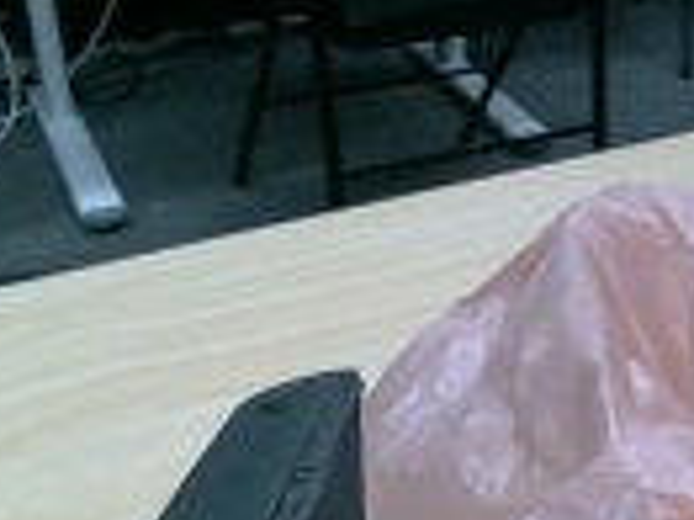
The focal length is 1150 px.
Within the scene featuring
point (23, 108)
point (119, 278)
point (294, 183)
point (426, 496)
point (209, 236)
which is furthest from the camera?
point (23, 108)

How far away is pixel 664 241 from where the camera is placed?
0.27 meters

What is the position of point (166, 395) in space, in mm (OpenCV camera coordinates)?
(-68, 53, 458)

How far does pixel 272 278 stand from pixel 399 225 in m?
0.08

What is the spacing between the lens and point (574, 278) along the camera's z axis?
22.0 cm

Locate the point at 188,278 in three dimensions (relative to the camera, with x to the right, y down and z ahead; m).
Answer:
(-0.068, 0.010, 0.531)

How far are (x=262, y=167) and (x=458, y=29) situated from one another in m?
0.61

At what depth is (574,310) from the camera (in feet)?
0.68

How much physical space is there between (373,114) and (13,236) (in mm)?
679

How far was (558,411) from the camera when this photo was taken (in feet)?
0.64

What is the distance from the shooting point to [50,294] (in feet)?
1.71

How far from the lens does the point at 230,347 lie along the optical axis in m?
0.48

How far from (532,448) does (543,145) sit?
1804mm

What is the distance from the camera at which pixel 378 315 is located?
0.50 m

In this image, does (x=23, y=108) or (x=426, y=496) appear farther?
(x=23, y=108)

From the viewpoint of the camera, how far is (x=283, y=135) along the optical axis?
2130mm

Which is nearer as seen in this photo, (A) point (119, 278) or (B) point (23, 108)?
(A) point (119, 278)

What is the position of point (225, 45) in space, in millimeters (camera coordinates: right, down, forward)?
(-232, -423, 2439)

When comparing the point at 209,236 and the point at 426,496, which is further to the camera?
the point at 209,236

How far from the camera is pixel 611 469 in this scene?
0.17 meters

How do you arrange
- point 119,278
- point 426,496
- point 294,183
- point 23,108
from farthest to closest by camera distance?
point 23,108, point 294,183, point 119,278, point 426,496

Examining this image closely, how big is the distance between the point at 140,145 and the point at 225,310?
1.62 metres

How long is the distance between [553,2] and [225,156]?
0.71 meters
